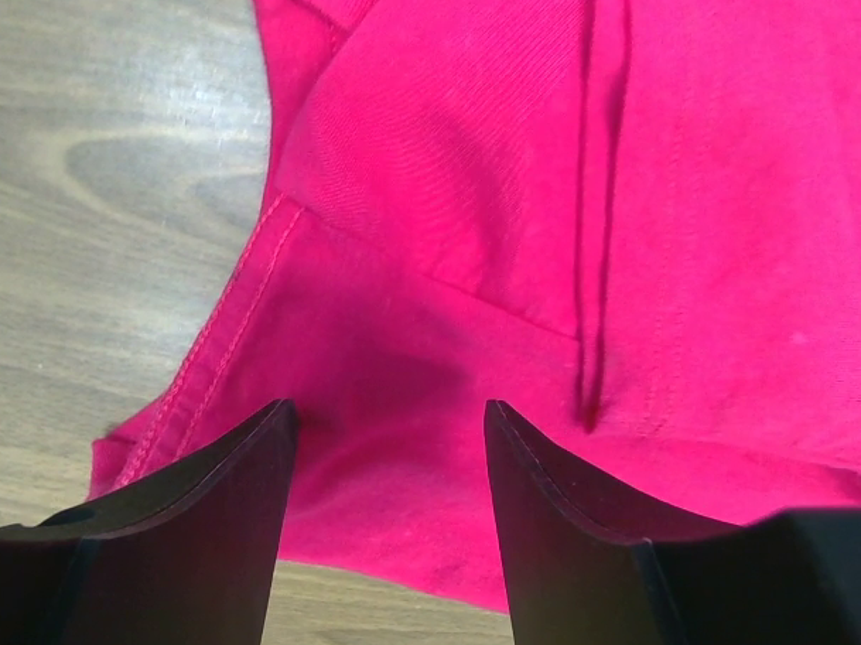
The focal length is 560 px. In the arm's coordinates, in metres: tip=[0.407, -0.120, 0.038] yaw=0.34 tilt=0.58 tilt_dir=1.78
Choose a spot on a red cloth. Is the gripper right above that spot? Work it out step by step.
Red cloth: pixel (573, 210)
Going straight down, the gripper lands at: (387, 400)
Offset right in the image ≈ 0.047 m
Offset up in the image ≈ 0.053 m
Image right, in the arm's axes = (cos(yaw), sin(yaw)) = (cos(0.34), sin(0.34)) = (0.943, 0.333)
Image up, in the arm's axes = (-sin(yaw), cos(yaw)) = (-0.333, 0.943)
Move = offset right · image right + offset up · image up = 0.047 · (0.943, 0.333) + 0.053 · (-0.333, 0.943) = (0.027, 0.066) m
Goal = tip + move = (0.407, -0.120) + (0.027, 0.066) = (0.434, -0.054) m
Distance to move = √(0.027² + 0.066²) = 0.071 m
Lined up (within 0.02 m)? 0.071 ≥ 0.02, so no
